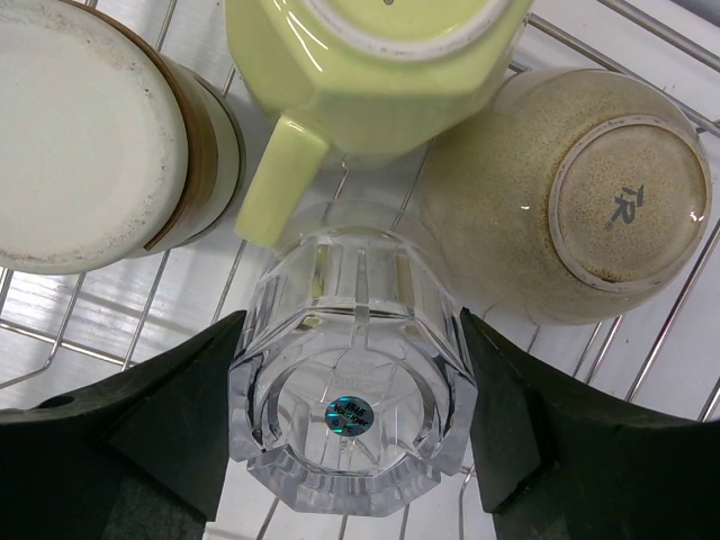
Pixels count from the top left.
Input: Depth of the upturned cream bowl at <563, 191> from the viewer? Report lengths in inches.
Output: 5.4 inches
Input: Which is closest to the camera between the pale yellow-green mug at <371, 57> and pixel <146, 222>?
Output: the pale yellow-green mug at <371, 57>
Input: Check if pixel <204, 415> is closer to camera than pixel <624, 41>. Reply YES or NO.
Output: YES
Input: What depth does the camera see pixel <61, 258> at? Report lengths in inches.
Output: 4.2 inches
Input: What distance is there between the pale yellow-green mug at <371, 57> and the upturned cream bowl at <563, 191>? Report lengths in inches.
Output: 3.2 inches
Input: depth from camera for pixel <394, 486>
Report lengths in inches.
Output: 4.4 inches
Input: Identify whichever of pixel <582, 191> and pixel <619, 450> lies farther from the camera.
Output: pixel <582, 191>
